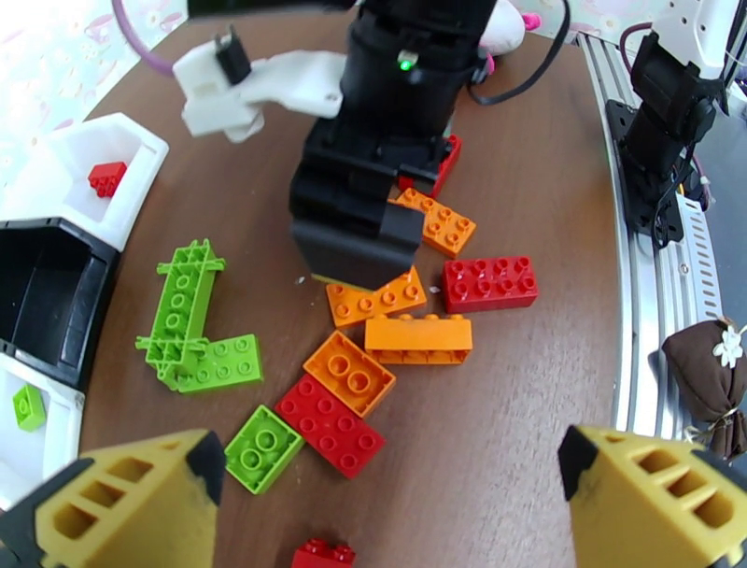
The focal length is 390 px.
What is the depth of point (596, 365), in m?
0.246
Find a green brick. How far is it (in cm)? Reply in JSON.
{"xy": [262, 448], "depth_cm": 20.6}
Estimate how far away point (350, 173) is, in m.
0.165
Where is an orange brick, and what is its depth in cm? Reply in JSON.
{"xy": [351, 305], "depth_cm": 26.3}
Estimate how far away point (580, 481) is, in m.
0.080
